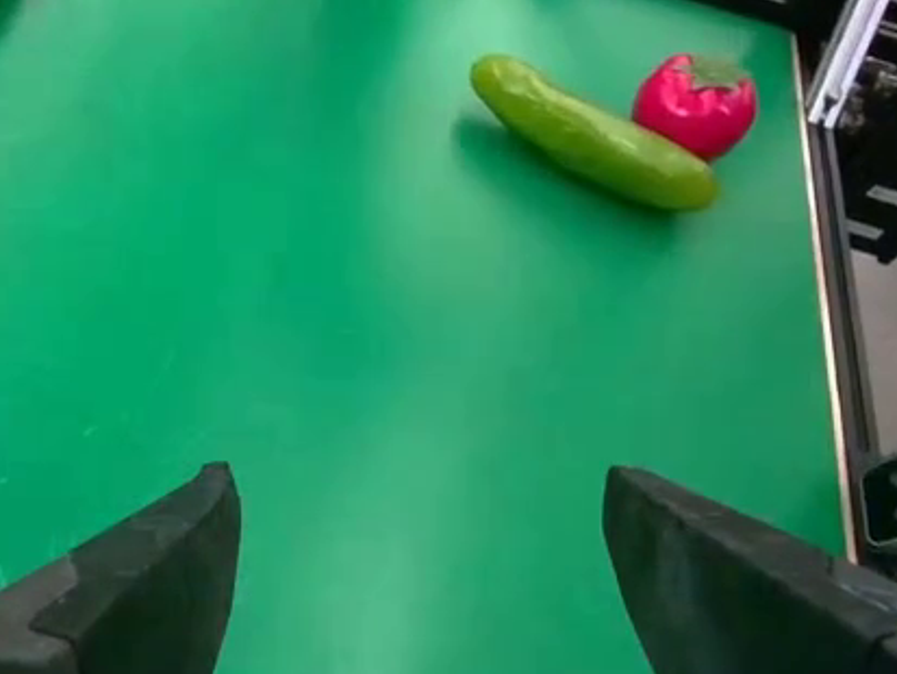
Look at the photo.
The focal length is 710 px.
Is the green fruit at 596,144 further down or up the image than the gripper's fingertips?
Up
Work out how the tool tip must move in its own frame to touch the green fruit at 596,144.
Right 12.2 cm / up 4.1 cm / forward 32.6 cm
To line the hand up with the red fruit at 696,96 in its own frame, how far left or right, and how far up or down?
Right 18.0 cm / up 6.7 cm
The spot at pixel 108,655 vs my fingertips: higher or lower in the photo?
Lower
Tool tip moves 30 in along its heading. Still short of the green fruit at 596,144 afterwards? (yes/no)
No
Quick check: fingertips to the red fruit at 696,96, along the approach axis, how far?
33.6 cm
